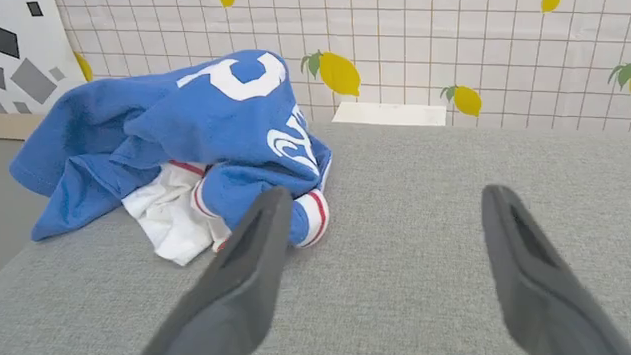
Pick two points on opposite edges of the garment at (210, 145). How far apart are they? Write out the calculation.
Real span ≈ 22.4 cm
Edge pixels: (26, 142), (327, 148)
Apparent span = √((327 - 26)² + (148 - 142)²) = 301 px
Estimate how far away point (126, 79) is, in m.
0.33
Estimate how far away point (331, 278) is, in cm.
28.6
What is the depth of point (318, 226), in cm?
29.5
